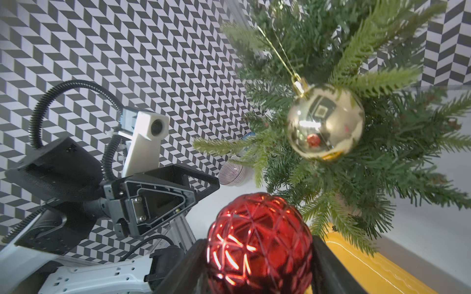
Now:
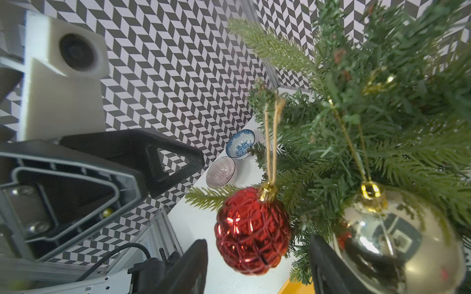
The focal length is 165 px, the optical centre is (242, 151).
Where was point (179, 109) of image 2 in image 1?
[191, 117]
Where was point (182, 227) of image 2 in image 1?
[198, 223]
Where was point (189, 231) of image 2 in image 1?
[204, 225]
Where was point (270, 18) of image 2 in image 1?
hidden
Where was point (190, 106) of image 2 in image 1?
[201, 114]
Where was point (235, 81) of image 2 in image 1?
[239, 90]
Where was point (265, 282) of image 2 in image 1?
hidden
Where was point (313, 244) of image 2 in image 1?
on the gripper
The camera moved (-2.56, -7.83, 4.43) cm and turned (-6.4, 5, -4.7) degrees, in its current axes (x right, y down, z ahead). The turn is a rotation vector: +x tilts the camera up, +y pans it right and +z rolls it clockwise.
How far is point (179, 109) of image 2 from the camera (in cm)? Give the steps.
Same point in image 1: (191, 117)
Lens distortion: small
Without the rotation = (191, 117) rotated by (6.4, -5, 4.7) degrees = (177, 91)
Parallax in y = 91 − 109 = -18 px
Pixels from centre = 91 − 151 = -60 px
Depth = (focal length × move down − pixels from centre × move ahead) / parallax = (165 × (-7.83) − (-60) × 4.43) / (-18) = (-1291.95 − (-265.8)) / (-18) = -1026.15 / (-18) = 57.0 cm
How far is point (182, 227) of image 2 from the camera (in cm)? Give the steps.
Same point in image 1: (198, 223)
Lens distortion: small
Without the rotation = (198, 223) rotated by (6.4, -5, 4.7) degrees = (179, 199)
Parallax in y = 199 − 227 = -28 px
Pixels from centre = 199 − 151 = 48 px
Depth = (focal length × move down − pixels from centre × move ahead) / parallax = (165 × (-7.83) − 48 × 4.43) / (-28) = (-1291.95 − 212.64) / (-28) = -1504.59 / (-28) = 53.7 cm
